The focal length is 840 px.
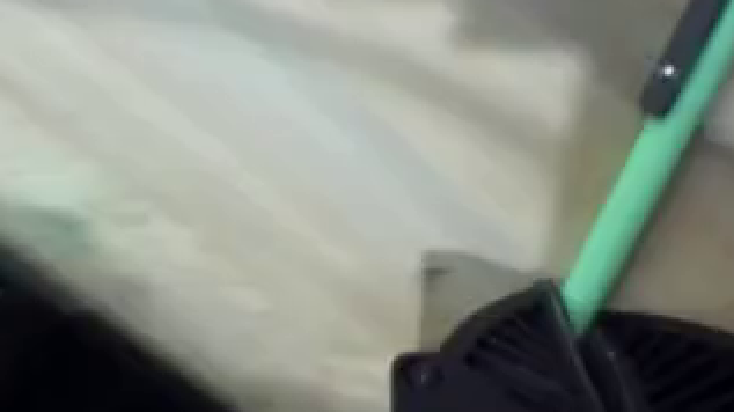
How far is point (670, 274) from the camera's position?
205 mm

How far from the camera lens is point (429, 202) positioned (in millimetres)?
207

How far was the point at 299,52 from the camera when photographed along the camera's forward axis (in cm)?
20.1

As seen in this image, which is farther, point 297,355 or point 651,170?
point 297,355

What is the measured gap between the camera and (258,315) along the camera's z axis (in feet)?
0.721

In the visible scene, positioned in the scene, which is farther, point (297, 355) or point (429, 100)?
point (297, 355)

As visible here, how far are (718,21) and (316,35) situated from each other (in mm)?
88

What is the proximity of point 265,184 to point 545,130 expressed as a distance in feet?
0.226

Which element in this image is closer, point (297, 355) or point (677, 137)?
point (677, 137)

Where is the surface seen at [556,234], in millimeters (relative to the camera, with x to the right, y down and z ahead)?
(46, 7, 205)

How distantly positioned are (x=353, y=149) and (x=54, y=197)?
78mm

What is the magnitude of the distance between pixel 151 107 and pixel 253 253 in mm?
43

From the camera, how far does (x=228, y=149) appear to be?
20.9 cm

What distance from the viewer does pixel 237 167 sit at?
21.0 cm

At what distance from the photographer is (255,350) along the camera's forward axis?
22.3 cm

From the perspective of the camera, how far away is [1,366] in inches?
7.88

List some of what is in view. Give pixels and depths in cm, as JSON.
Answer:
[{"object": "green pen", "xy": [661, 144], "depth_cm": 19.8}]

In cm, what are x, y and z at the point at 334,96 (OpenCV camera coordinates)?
(-0.8, -2.6, 20.3)
